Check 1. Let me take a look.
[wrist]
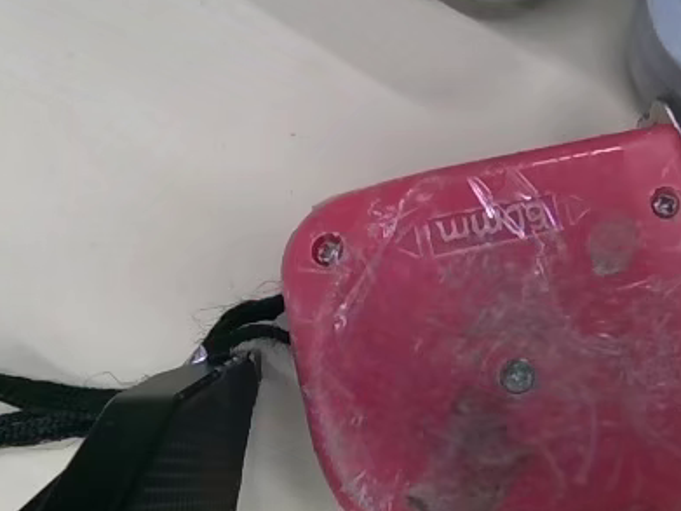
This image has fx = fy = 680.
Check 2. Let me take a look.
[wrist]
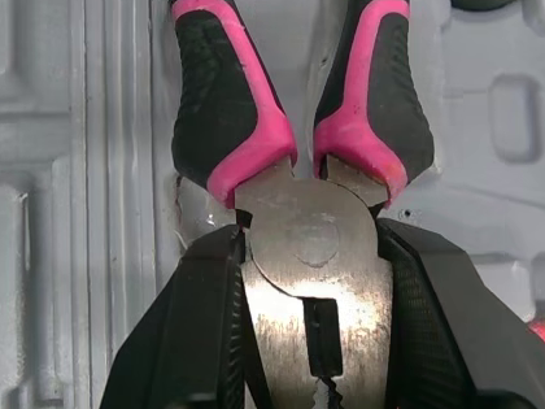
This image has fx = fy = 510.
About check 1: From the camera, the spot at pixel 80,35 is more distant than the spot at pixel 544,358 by 4.8 cm.
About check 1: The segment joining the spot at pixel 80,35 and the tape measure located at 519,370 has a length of 10.0 cm.
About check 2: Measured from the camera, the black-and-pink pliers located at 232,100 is 9.5 cm away.
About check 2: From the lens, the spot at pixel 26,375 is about 12.6 cm away.
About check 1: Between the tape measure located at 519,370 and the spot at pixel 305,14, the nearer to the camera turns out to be the tape measure located at 519,370.
